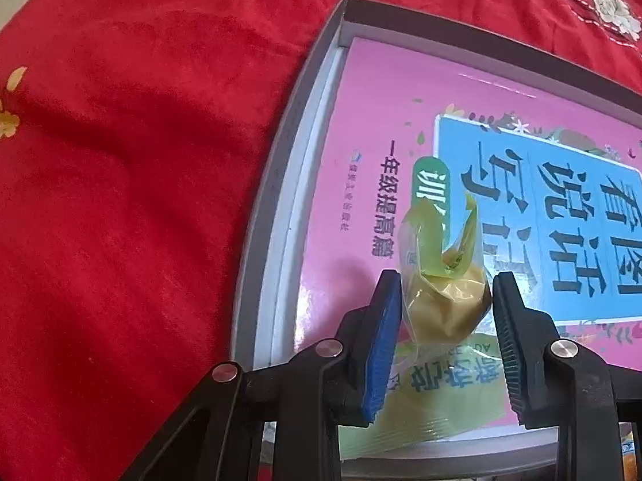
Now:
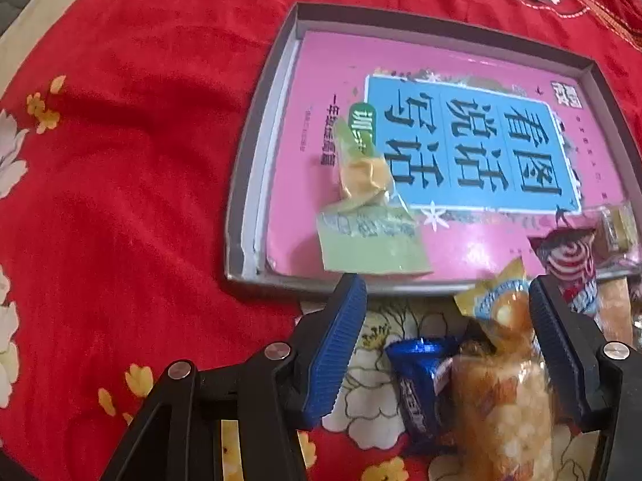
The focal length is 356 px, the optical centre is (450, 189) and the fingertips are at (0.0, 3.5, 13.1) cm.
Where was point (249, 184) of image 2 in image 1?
[265, 278]
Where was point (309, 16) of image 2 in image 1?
[359, 19]
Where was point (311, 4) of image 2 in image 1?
[362, 1]
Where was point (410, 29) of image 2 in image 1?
[490, 53]
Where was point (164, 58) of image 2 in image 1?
[149, 58]
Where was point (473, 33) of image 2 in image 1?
[563, 69]
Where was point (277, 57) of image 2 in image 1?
[314, 73]
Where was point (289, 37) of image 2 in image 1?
[331, 43]
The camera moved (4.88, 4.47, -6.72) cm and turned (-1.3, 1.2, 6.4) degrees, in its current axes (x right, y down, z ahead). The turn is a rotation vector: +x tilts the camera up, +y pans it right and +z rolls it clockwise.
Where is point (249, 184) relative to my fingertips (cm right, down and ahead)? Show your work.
In image 1: (265, 278)
Lens distortion: too large to triangulate
Estimated depth ≈ 18.1 cm
Right of the camera ≈ -11.6 cm
Down from the camera ≈ -0.3 cm
From the fingertips = (right, down, depth) - fingertips = (-11.6, -0.3, 18.1) - (0.0, 3.5, 13.1) = (-11.6, -3.8, 5.0) cm
Between the fingers? no
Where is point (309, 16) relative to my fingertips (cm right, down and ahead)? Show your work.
In image 1: (359, 19)
Lens distortion: too large to triangulate
Estimated depth ≈ 25.4 cm
Right of the camera ≈ -11.8 cm
Down from the camera ≈ -14.4 cm
From the fingertips = (right, down, depth) - fingertips = (-11.8, -14.4, 25.4) - (0.0, 3.5, 13.1) = (-11.8, -17.9, 12.3) cm
Between the fingers? no
